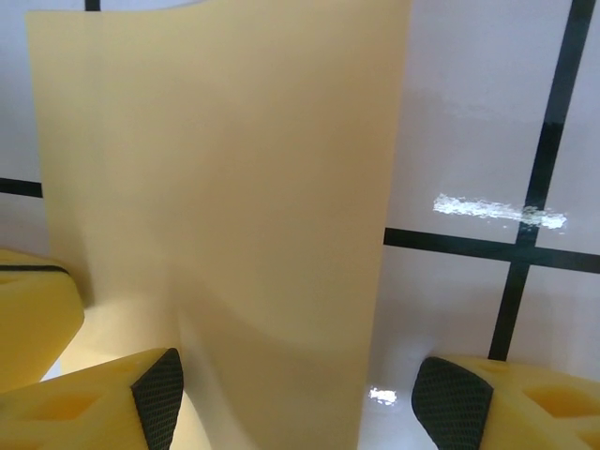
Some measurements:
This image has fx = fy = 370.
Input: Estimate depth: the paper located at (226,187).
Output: 7.8 cm
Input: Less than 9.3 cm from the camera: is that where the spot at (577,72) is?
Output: Yes
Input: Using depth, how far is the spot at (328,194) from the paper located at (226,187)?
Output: 2.2 cm
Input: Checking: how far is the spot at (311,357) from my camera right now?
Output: 8.4 cm
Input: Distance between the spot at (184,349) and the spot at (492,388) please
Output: 6.7 cm
